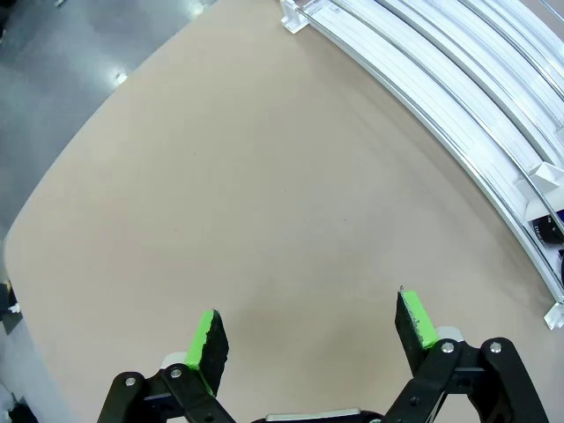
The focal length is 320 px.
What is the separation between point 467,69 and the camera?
23.1cm

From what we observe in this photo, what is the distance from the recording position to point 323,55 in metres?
0.26

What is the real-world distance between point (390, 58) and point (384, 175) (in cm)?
10.9

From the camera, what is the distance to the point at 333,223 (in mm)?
248

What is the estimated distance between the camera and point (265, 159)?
0.26 metres

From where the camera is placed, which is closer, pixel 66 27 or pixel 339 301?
pixel 339 301

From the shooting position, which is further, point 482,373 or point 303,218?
point 303,218

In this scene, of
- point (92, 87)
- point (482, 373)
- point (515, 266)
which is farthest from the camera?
point (92, 87)

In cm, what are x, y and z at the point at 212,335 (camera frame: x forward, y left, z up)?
(12.9, 3.2, -4.7)

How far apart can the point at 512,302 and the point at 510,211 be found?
0.08 meters

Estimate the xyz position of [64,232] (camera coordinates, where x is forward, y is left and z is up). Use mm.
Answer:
(303, 256, -7)

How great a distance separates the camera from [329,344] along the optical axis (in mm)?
241

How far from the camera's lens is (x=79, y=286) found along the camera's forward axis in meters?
0.29

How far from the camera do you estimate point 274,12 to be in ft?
0.91

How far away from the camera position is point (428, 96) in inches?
9.28

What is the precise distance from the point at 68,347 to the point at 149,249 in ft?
0.58

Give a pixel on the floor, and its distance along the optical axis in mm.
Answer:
(53, 70), 1534 mm

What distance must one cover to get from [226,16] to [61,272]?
1.119 ft
